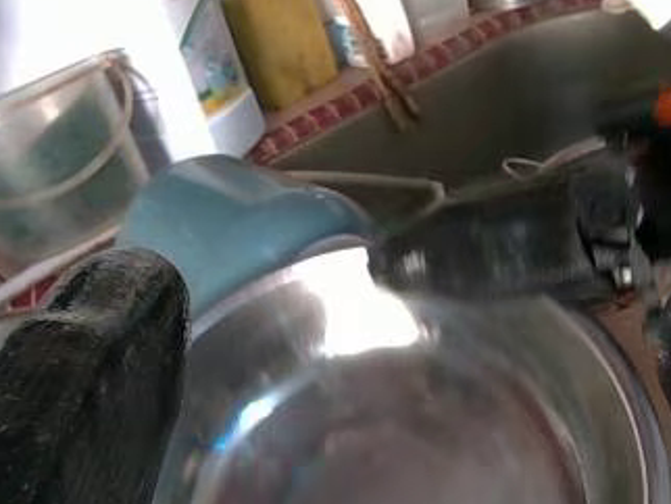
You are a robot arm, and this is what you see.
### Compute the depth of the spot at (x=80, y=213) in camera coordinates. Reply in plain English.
In camera coordinates, the spot at (x=80, y=213) has a depth of 48.0 centimeters.

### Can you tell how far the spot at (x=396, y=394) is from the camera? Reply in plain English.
Relative to the camera, the spot at (x=396, y=394) sits at a depth of 23.2 centimeters.

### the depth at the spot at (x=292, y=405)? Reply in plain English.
The camera sees the spot at (x=292, y=405) at a depth of 23.8 centimeters.

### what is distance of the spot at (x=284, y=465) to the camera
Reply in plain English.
The estimated depth of the spot at (x=284, y=465) from the camera is 23.0 centimeters.

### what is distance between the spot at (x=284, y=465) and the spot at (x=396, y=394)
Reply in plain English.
The actual distance between the spot at (x=284, y=465) and the spot at (x=396, y=394) is close to 3.6 centimeters.

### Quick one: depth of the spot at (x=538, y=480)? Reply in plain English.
The camera is separated from the spot at (x=538, y=480) by 20.2 centimeters.

